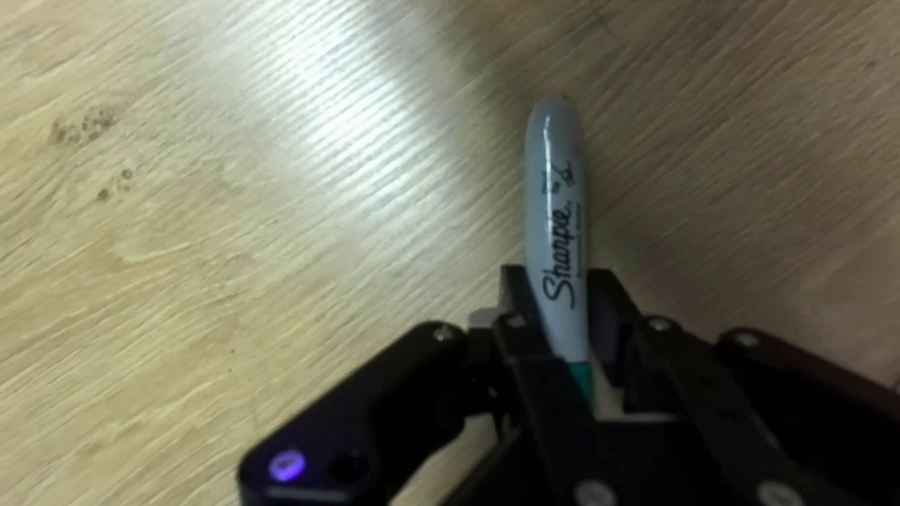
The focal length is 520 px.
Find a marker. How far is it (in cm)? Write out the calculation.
Position in the image: (556, 204)
Opposite edges: (526, 251), (585, 249)
Apparent size = sqrt((585 - 526)**2 + (251 - 249)**2) = 59 px
Real size ~ 1.8 cm
Depth = focal length * real size / apparent size = 520 * 1.8 / 59 = 15.9 cm
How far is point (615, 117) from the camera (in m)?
0.196
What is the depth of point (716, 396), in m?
0.093
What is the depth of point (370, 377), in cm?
10.4
